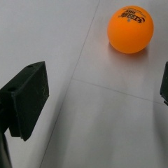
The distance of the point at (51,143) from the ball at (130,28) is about 10.5 cm.
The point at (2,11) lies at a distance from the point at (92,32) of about 9.7 cm.
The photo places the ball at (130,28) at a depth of 11.5 cm.
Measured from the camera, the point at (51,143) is 11.2 cm away.
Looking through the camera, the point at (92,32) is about 15.8 cm away.
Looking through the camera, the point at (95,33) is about 15.8 cm away.
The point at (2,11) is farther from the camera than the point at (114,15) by 4.0 cm.
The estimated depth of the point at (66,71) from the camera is 13.8 cm.
